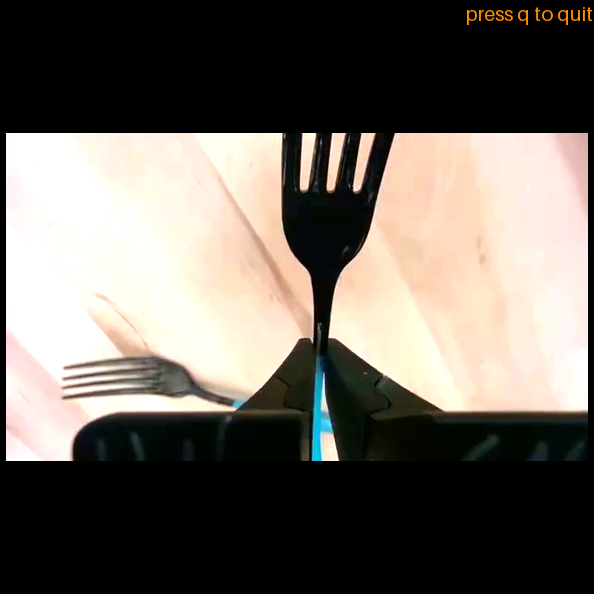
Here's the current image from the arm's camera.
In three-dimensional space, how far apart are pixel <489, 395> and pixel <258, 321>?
12.3 cm
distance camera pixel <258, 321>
13.8 cm
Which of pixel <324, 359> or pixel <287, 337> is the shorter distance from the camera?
pixel <324, 359>
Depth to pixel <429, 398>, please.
15.0 cm
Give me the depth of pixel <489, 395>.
14.9 cm
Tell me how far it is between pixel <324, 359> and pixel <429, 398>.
8.3 cm
